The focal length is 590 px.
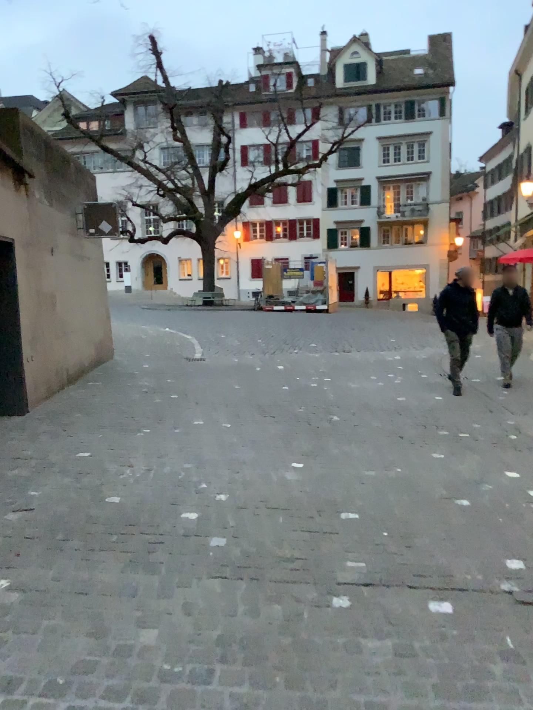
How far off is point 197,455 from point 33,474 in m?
1.23

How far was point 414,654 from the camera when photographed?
217 cm

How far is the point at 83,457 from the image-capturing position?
4590 mm

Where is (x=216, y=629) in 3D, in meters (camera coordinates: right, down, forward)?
(-0.19, 1.12, 2.32)

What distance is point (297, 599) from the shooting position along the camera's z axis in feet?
8.39

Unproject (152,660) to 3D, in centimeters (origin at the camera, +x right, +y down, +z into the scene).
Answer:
(-41, 113, 212)

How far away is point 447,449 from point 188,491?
7.41 feet

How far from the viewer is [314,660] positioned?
214cm

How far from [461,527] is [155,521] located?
1754mm

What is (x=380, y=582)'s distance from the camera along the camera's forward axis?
2.71 m

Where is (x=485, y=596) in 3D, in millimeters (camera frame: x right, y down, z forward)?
(978, 1106, 2602)

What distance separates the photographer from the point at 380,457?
4.68 meters

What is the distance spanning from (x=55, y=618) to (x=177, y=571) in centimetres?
60

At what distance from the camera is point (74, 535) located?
10.4ft

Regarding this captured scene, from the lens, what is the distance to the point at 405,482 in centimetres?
411

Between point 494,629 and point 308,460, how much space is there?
2341 millimetres

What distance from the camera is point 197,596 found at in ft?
8.41
